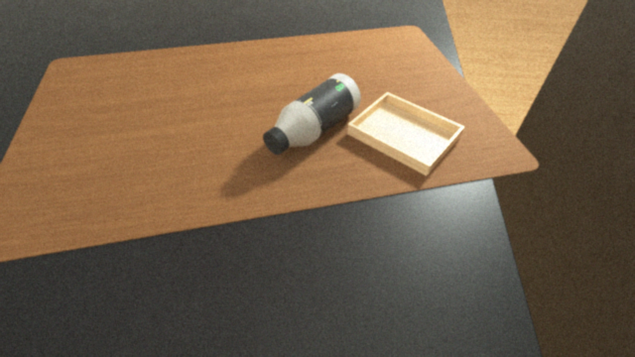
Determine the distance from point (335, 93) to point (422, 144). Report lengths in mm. 124 millimetres
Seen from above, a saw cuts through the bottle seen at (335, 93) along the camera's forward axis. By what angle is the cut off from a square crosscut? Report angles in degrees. 49°
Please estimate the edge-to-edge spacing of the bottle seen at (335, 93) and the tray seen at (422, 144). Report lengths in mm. 10 millimetres
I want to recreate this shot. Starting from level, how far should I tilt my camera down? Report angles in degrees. 48°
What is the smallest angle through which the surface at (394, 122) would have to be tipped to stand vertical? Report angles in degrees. 90°
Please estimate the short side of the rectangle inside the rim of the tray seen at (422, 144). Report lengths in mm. 85 millimetres
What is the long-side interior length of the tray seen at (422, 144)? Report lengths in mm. 109 millimetres
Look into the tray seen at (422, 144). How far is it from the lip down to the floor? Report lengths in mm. 14 millimetres
